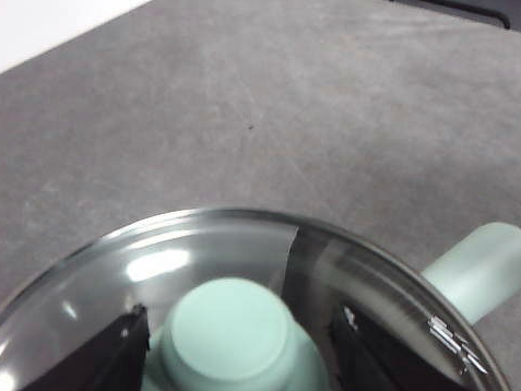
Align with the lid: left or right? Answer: right
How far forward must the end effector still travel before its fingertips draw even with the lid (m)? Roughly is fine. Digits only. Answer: 0.06
